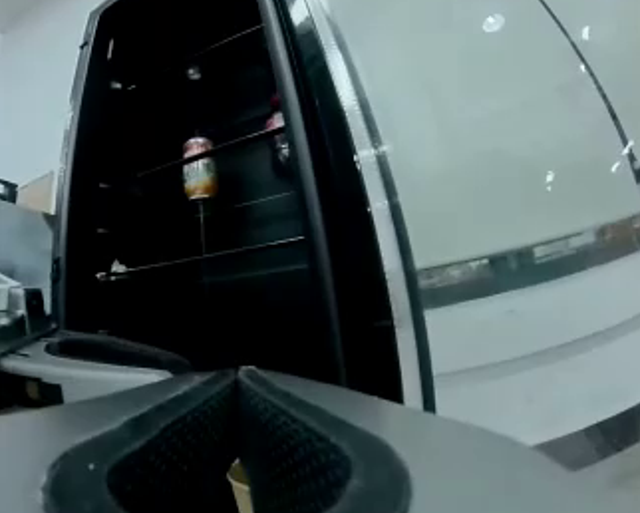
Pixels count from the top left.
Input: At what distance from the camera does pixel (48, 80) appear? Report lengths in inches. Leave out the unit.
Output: 34.4
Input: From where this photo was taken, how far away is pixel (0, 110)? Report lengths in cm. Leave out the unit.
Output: 92.7
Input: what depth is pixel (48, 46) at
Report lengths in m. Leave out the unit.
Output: 0.930
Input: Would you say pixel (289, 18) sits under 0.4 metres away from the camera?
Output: yes
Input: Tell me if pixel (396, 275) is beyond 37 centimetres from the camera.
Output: no
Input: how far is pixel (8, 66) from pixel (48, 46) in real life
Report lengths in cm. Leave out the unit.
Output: 50.9
